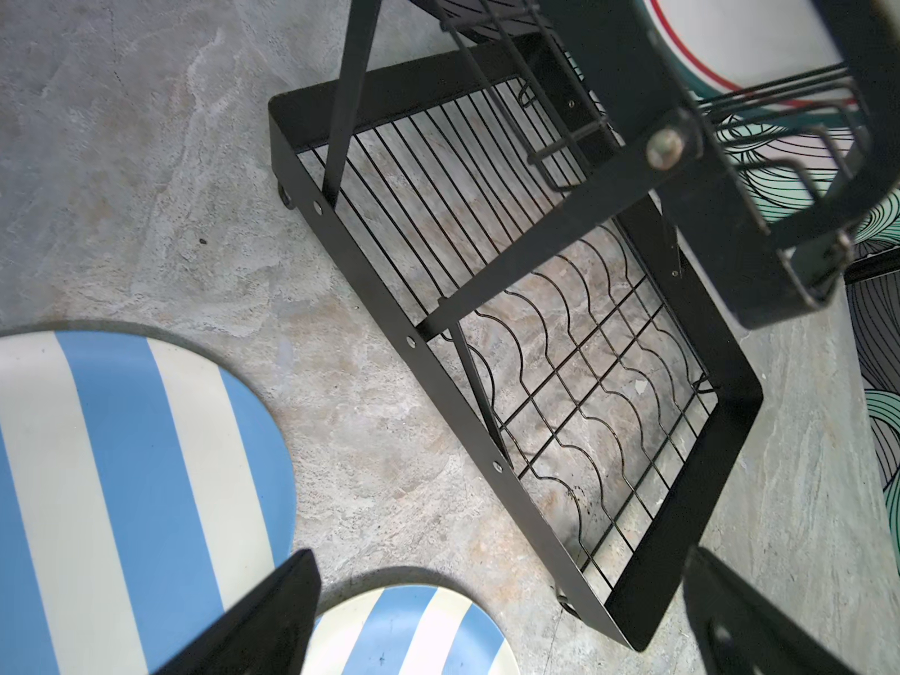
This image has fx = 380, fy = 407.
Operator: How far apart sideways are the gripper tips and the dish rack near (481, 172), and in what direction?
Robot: 1.9 centimetres to the left.
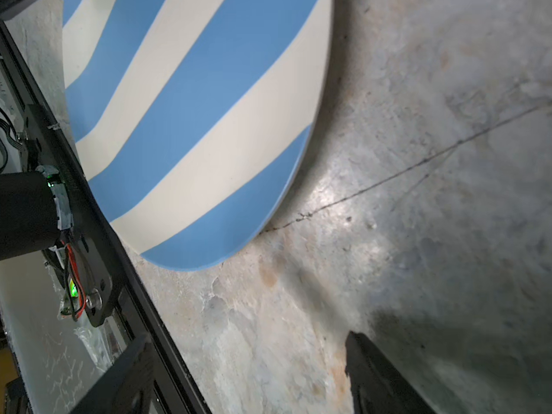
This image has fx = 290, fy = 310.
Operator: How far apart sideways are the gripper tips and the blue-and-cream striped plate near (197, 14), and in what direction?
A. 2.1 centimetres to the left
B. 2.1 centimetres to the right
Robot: A
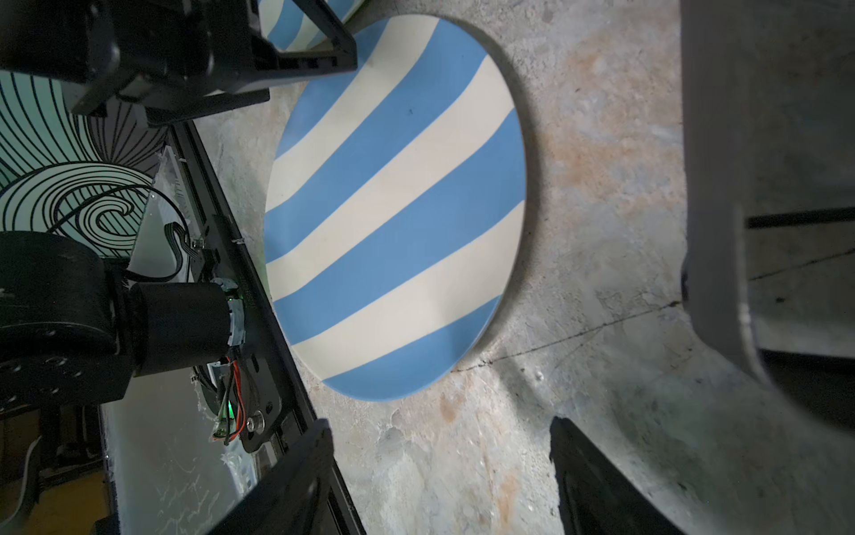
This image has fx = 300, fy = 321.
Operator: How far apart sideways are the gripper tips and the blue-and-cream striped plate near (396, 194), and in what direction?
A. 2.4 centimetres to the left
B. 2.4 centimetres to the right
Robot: A
